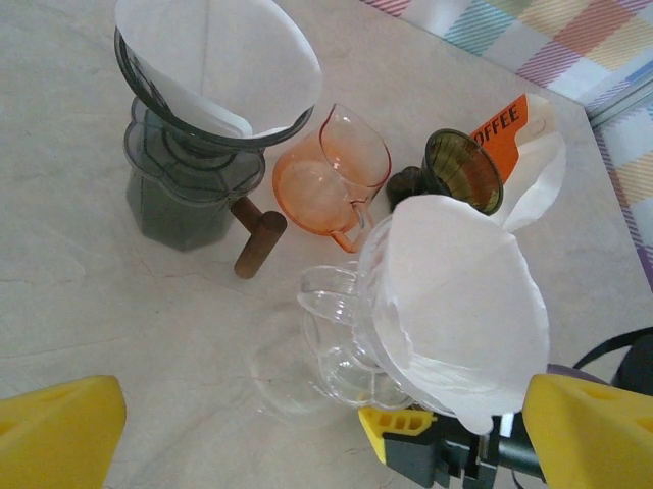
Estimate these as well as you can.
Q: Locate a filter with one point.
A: <459, 295>
